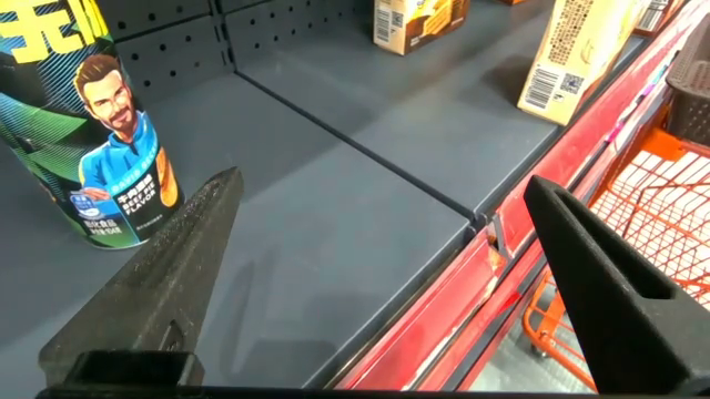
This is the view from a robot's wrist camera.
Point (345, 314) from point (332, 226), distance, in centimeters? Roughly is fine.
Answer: ~7 centimeters
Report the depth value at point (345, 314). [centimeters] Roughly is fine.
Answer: Looks like 21 centimeters.
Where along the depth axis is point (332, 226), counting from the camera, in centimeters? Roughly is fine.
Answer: I'd say 25 centimeters.
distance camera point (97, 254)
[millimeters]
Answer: Roughly 228 millimeters from the viewpoint.
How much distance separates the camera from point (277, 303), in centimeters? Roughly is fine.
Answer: Roughly 21 centimeters from the viewpoint.
